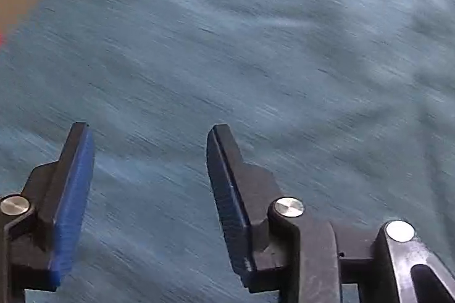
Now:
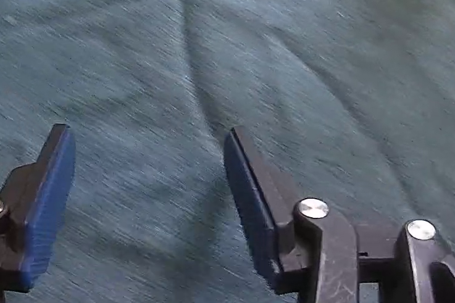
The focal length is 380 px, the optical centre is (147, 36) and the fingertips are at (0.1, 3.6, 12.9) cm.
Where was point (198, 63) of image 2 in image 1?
[443, 191]
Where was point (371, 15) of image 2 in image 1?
out of view
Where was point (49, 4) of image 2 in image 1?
[287, 126]
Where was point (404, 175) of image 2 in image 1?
out of view
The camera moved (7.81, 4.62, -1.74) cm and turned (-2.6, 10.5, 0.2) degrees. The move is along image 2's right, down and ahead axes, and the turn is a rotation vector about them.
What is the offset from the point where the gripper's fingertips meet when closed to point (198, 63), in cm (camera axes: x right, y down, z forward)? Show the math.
Same point in image 1: (443, 191)
Lens distortion: too large to triangulate
Depth by eye ~ 15.2 cm
Right of the camera = (x - centre x) * depth / focal length = (198 - 147) * 15.2 / 380 = 2.0 cm
Down from the camera = (y - centre y) * depth / focal length = (63 - 36) * 15.2 / 380 = 1.1 cm
Offset = (right, down, depth) - fingertips = (2.0, 1.1, 15.2) - (0.1, 3.6, 12.9) = (1.9, -2.5, 2.3) cm
Between the fingers? no
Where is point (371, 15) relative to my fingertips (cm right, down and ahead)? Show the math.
Same point in image 1: out of view, so can't triangulate
Depth by eye ~ 15.4 cm
Right of the camera ~ 10.4 cm
Down from the camera ~ -1.0 cm
Offset = (right, down, depth) - fingertips = (10.4, -1.0, 15.4) - (0.1, 3.6, 12.9) = (10.3, -4.6, 2.5) cm
Between the fingers? no
